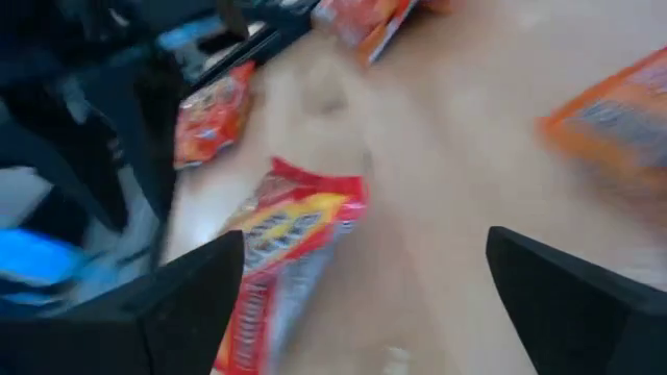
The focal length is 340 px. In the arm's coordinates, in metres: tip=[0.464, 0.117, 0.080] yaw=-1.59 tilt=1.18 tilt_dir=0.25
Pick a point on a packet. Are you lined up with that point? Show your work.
Packet: pixel (287, 245)
Going straight down, the gripper lands at: (450, 327)
Error right in the picture ≈ -0.061 m
Error up in the picture ≈ 0.039 m
Picture right, in the arm's axes = (cos(yaw), sin(yaw)) = (cos(-1.59), sin(-1.59)) = (-0.019, -1.000)
Picture up, in the arm's axes = (-sin(yaw), cos(yaw)) = (1.000, -0.019)
Move = error right × picture right + error up × picture up = -0.061 × (-0.019, -1.000) + 0.039 × (1.000, -0.019) = (0.040, 0.060) m
Goal = tip + move = (0.464, 0.117) + (0.040, 0.060) = (0.504, 0.177) m
Distance to move = √(0.040² + 0.060²) = 0.072 m
Lined up (within 0.02 m)? 0.072 ≥ 0.02, so no
